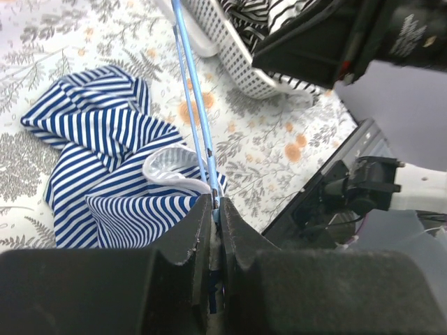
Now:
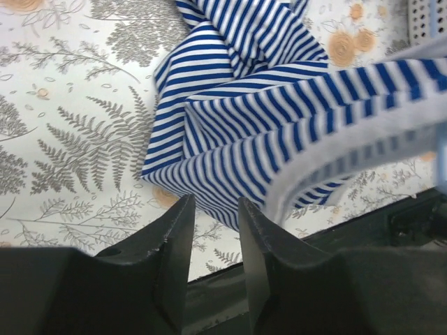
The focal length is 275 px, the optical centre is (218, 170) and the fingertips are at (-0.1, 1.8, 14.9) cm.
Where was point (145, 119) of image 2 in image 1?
[50, 237]
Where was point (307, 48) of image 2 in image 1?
[157, 128]
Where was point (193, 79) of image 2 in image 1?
[76, 190]
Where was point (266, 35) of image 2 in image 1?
[120, 134]
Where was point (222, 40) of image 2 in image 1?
[89, 150]
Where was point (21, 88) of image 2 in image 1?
out of view
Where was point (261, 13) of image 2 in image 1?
[108, 121]
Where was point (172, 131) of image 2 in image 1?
[74, 237]
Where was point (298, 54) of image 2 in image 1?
[153, 134]
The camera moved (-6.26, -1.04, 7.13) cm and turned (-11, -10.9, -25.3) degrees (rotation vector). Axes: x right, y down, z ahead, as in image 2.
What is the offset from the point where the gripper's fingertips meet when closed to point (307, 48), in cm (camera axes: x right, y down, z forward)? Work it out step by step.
Match in image 1: (157, 128)
Lens distortion: small
Corrected for the turn = (157, 128) rotated by (11, 10.9, 25.3) degrees = (243, 63)
Parallax in x = 243 - 307 = -64 px
Pixels from centre = 243 - 218 = 25 px
Depth = (focal length * move right - pixels from centre * move ahead) / parallax = (275 * (-6.26) - 25 * 7.13) / (-64) = (-1721.5 - 178.25) / (-64) = -1899.75 / (-64) = 29.7 cm
Right of the camera ≈ 9.8 cm
Down from the camera ≈ -13.3 cm
Offset = (right, down, depth) - fingertips = (9.8, -13.3, 29.7) - (-0.1, 1.8, 14.9) = (9.9, -15.1, 14.8) cm
If I closed now, would that point be between the fingertips? no
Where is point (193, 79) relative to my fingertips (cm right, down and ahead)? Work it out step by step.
Match in image 1: (76, 190)
Lens distortion: small
Corrected for the turn = (76, 190) rotated by (11, 10.9, 25.3) degrees = (149, 90)
Parallax in x = 149 - 193 = -44 px
Pixels from centre = 149 - 218 = -69 px
Depth = (focal length * move right - pixels from centre * move ahead) / parallax = (275 * (-6.26) - (-69) * 7.13) / (-44) = (-1721.5 - (-491.97)) / (-44) = -1229.53 / (-44) = 27.9 cm
Right of the camera = (x - centre x) * depth / focal length = (193 - 218) * 27.9 / 275 = -2.5 cm
Down from the camera = (y - centre y) * depth / focal length = (79 - 170) * 27.9 / 275 = -9.2 cm
Offset = (right, down, depth) - fingertips = (-2.5, -9.2, 27.9) - (-0.1, 1.8, 14.9) = (-2.4, -11.0, 13.0) cm
If I closed now, would that point be between the fingertips? no
